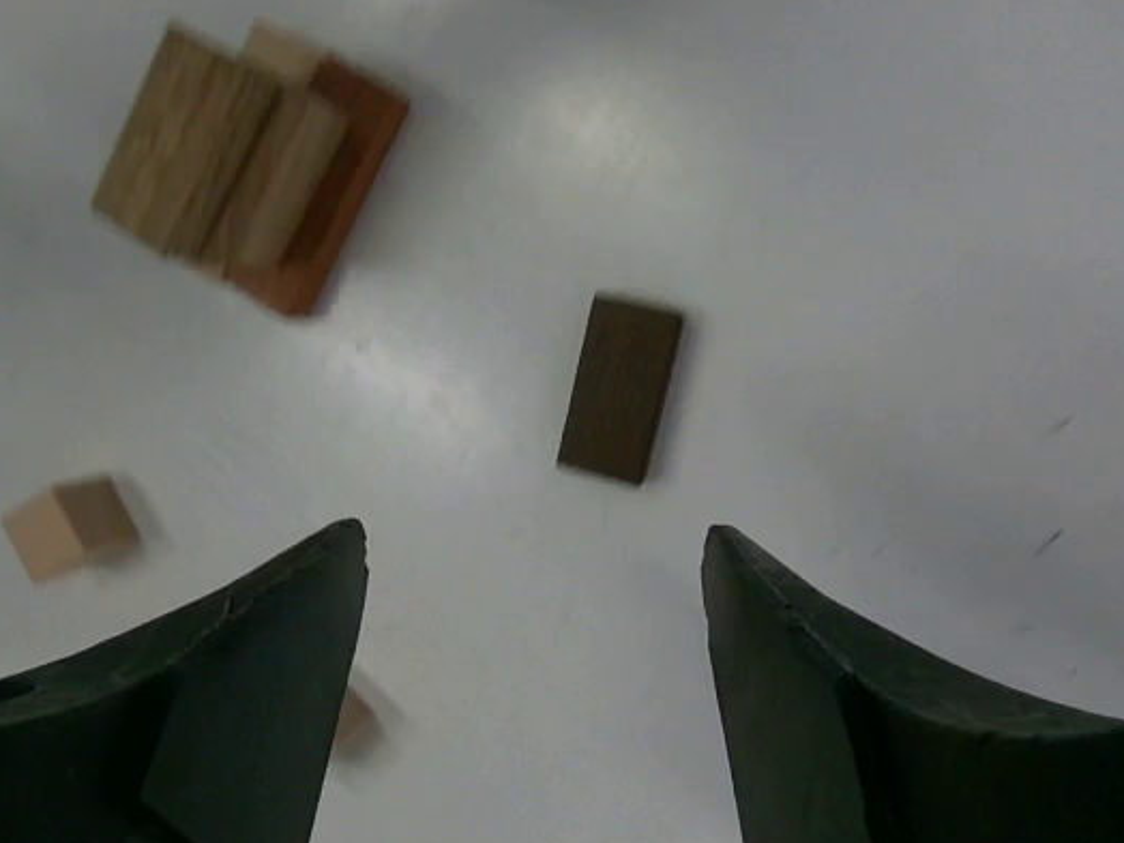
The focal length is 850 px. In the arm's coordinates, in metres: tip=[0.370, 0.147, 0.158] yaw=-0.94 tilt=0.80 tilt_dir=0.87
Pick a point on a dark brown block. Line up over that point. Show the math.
Dark brown block: pixel (633, 339)
Going straight down, the gripper lands at: (646, 451)
Offset right in the image ≈ -0.003 m
Offset up in the image ≈ 0.036 m
Image right, in the arm's axes = (cos(yaw), sin(yaw)) = (cos(-0.94), sin(-0.94)) = (0.590, -0.808)
Image up, in the arm's axes = (-sin(yaw), cos(yaw)) = (0.808, 0.590)
Move = offset right · image right + offset up · image up = -0.003 · (0.590, -0.808) + 0.036 · (0.808, 0.590) = (0.027, 0.024) m
New position = tip + move = (0.370, 0.147) + (0.027, 0.024) = (0.397, 0.171) m
Distance to move = √(0.027² + 0.024²) = 0.036 m
Lined up already (within 0.02 m)? 0.036 ≥ 0.02, so no
